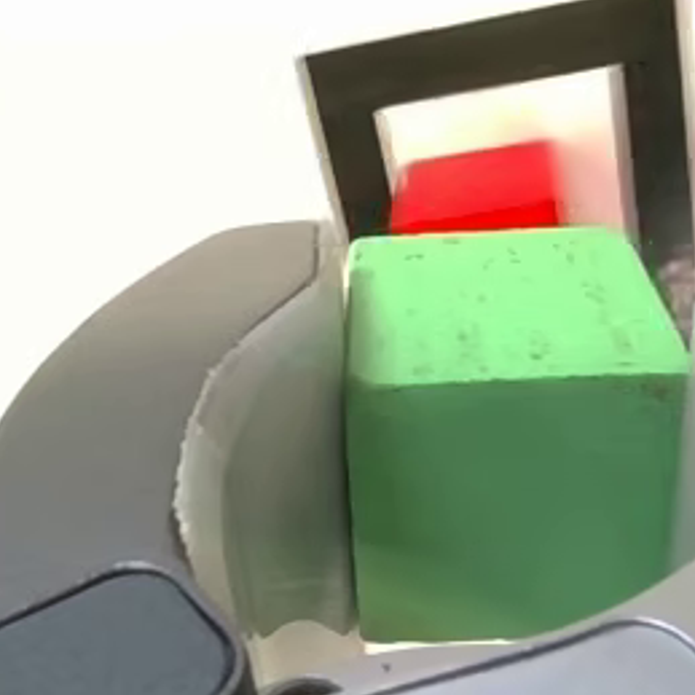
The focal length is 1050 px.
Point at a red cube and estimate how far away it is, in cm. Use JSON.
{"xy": [476, 186], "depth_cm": 26.3}
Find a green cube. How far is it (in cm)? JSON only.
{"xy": [513, 422], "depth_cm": 11.2}
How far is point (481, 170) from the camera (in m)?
0.270
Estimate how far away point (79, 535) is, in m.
0.078
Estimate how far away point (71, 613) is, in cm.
7.2
